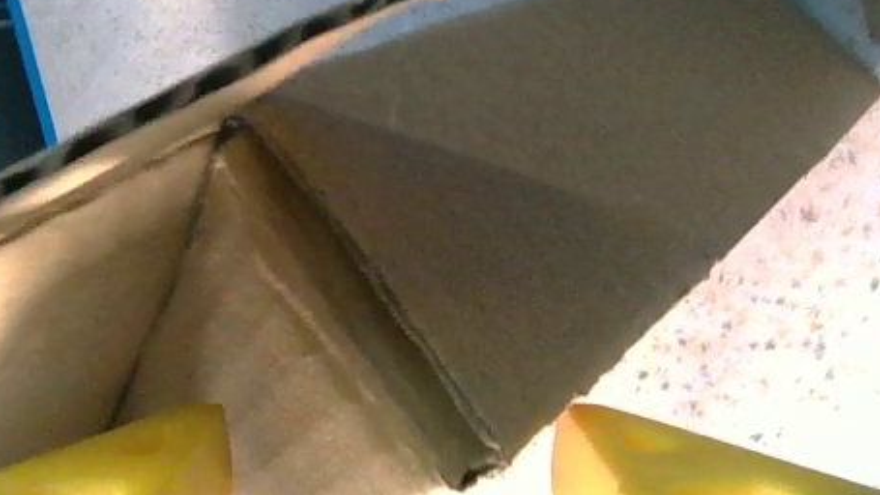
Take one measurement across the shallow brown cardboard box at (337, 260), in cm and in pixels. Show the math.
Physical span ~ 5.0 cm
Edge pixels: (231, 61), (458, 488)
Span in the image = sqrt((458 - 231)**2 + (488 - 61)**2) = 484 px
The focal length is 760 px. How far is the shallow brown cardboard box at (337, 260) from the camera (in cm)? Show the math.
Distance from the camera = focal length * physical span / span in the image = 760 * 5.0 / 484 = 7.9 cm
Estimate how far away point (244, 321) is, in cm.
8.9
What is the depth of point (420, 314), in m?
0.08
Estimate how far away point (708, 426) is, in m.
0.23
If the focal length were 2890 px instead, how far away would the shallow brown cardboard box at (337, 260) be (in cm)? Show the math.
Distance from the camera = focal length * physical span / span in the image = 2890 * 5.0 / 484 = 29.9 cm
